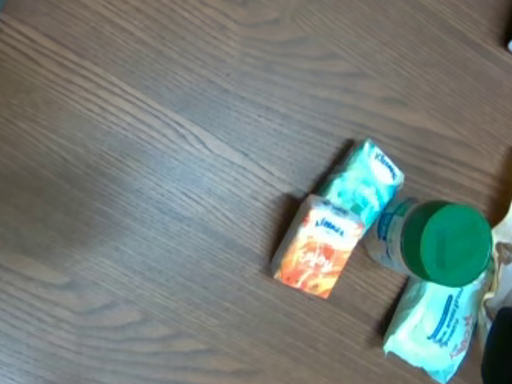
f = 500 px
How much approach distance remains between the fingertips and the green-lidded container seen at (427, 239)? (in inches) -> 9.5
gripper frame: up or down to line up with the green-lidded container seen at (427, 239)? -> down
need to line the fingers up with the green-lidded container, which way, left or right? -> right
